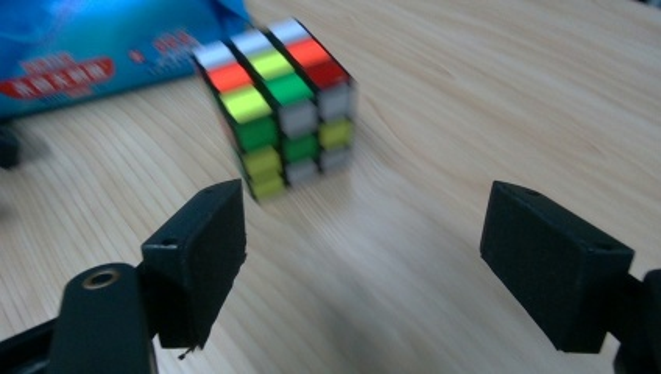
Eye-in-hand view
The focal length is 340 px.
the glossy blue tissue pack located at column 88, row 50 vs the cube located at column 281, row 84 closest	The cube
the cube located at column 281, row 84 real width	0.06 meters
